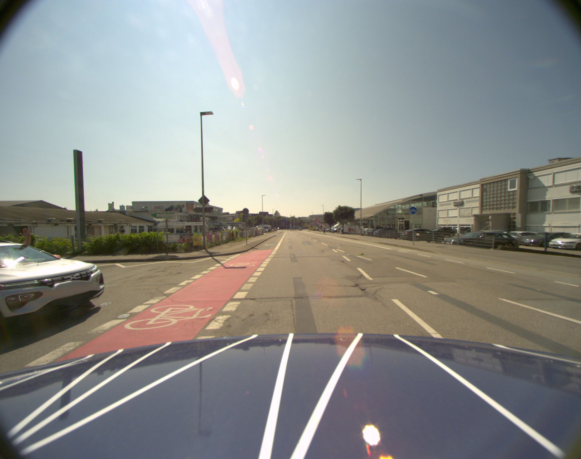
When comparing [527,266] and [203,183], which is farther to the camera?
[203,183]

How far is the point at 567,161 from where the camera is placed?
72.1 ft

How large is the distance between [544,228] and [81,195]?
44018 millimetres

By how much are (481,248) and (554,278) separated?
672 cm

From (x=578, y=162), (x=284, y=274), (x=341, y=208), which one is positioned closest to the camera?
(x=284, y=274)

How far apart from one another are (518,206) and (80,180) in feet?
143

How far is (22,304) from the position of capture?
3.02 metres

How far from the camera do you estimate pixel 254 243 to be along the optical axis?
21.2 meters

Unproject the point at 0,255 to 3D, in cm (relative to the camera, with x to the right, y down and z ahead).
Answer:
(-535, 43, 375)

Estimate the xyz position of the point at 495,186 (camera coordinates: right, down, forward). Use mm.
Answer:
(30411, -6712, 30498)

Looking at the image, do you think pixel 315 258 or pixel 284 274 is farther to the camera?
pixel 315 258

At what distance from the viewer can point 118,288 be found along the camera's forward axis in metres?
6.15

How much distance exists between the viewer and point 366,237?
2796cm

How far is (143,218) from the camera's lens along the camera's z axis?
49442 millimetres

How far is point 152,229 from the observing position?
162 ft

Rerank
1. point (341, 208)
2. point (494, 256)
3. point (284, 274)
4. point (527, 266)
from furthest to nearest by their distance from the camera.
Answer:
point (341, 208)
point (494, 256)
point (527, 266)
point (284, 274)

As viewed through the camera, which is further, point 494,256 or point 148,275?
point 494,256

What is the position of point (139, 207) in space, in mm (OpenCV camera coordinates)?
(-48765, -7923, 65639)

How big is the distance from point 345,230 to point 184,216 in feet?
163

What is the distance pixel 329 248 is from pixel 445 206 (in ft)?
118

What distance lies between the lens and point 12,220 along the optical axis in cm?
2147

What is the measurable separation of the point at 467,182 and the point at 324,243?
31845 mm

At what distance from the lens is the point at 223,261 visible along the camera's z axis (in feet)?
33.1
